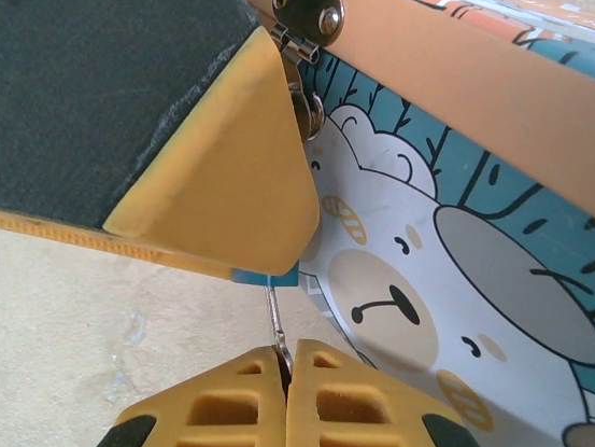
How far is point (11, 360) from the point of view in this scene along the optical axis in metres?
0.176

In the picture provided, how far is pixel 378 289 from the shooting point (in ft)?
0.285

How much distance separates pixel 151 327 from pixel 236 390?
0.387 ft

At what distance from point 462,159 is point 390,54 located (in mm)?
20

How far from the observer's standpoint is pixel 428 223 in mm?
72

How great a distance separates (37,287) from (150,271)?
0.055 metres

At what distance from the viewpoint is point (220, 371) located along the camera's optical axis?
0.261ft

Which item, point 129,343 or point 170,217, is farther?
point 129,343

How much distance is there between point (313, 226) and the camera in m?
0.082

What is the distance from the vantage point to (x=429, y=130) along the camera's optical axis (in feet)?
0.217

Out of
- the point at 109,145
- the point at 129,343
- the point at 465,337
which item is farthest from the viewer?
the point at 129,343

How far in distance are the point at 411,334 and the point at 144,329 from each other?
131mm

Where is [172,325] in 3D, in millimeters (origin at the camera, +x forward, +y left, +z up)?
(177, 53, -43)

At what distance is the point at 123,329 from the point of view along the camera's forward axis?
0.179m

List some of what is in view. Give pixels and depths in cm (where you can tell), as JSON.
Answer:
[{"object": "tin", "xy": [461, 227], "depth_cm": 6.7}, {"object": "key", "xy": [275, 326]}]

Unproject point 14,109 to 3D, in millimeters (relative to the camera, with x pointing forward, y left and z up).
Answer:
(45, 31, 13)

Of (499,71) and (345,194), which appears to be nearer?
(499,71)

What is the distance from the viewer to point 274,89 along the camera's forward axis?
0.063 meters
